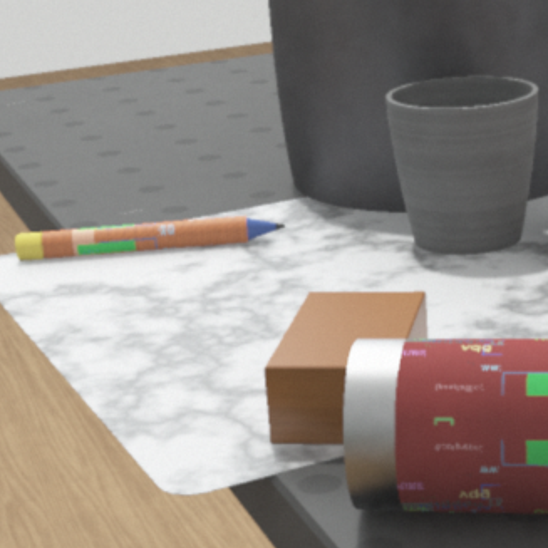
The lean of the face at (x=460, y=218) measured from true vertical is 10°.
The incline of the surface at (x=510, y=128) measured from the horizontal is 85°.
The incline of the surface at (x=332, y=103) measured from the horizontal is 88°.
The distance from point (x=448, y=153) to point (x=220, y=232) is 0.12 m.
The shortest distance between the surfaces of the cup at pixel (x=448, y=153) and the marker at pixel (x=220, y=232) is 0.06 m.
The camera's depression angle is 18°.
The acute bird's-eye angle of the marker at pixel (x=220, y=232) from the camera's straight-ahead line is 90°.
